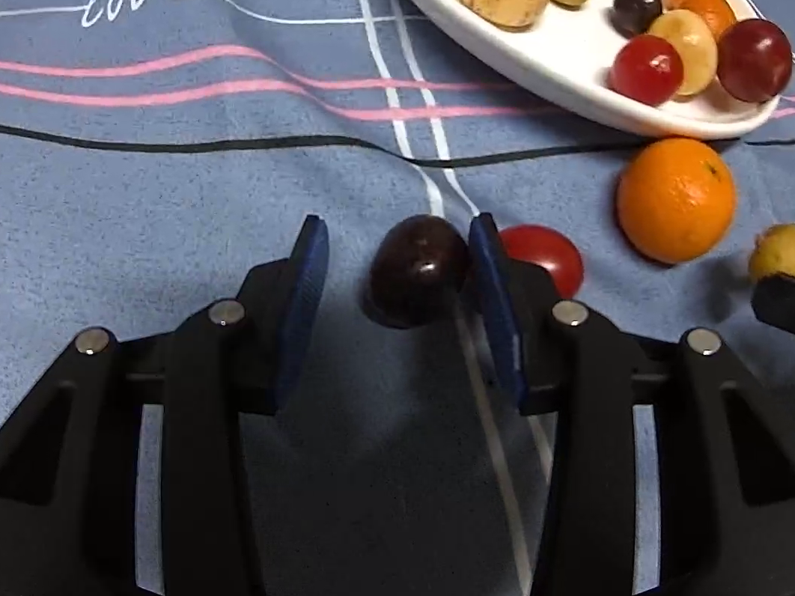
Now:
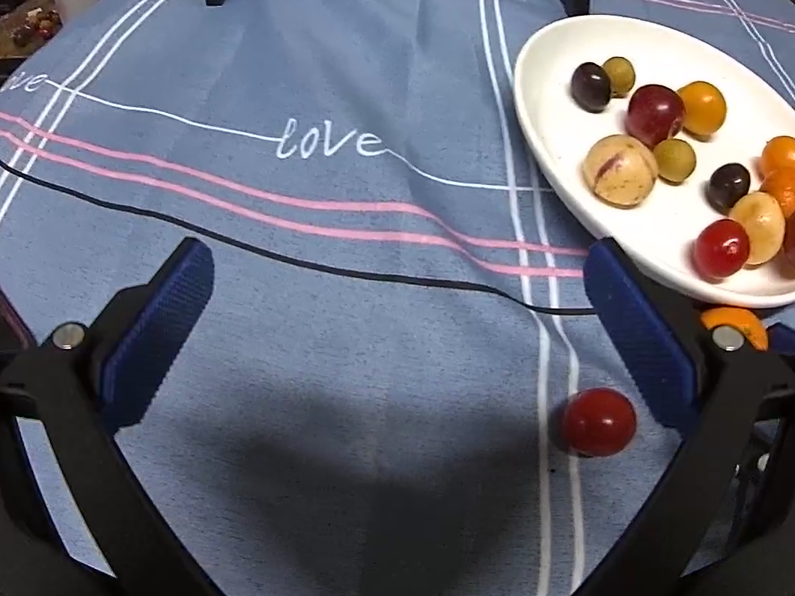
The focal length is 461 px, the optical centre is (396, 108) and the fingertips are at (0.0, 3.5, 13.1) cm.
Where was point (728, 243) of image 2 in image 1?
[657, 61]
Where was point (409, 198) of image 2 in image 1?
[232, 39]
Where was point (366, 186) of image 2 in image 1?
[179, 34]
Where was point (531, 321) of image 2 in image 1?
[415, 178]
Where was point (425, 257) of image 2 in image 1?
[259, 110]
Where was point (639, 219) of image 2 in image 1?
[535, 40]
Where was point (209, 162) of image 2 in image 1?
[10, 49]
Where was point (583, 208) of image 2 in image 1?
[461, 25]
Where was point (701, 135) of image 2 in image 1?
out of view
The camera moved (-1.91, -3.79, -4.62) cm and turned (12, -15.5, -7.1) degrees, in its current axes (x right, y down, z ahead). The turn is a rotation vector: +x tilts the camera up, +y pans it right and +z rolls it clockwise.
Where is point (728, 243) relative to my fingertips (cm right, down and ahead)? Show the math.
Match in image 1: (657, 61)
Lens distortion: too large to triangulate
Depth ≈ 17.1 cm
Right of the camera ≈ 15.9 cm
Down from the camera ≈ 6.5 cm
Offset = (right, down, depth) - fingertips = (15.9, 6.5, 17.1) - (0.0, 3.5, 13.1) = (15.9, 3.0, 4.0) cm
Between the fingers? no
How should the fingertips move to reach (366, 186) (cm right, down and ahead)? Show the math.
Match in image 1: (179, 34)
Lens distortion: too large to triangulate
Depth ≈ 22.3 cm
Right of the camera = (x - centre x) · depth / focal length = (366 - 396) · 22.3 / 461 = -1.5 cm
Down from the camera = (y - centre y) · depth / focal length = (186 - 108) · 22.3 / 461 = 3.8 cm
Offset = (right, down, depth) - fingertips = (-1.5, 3.8, 22.3) - (0.0, 3.5, 13.1) = (-1.5, 0.3, 9.2) cm
Between the fingers? no
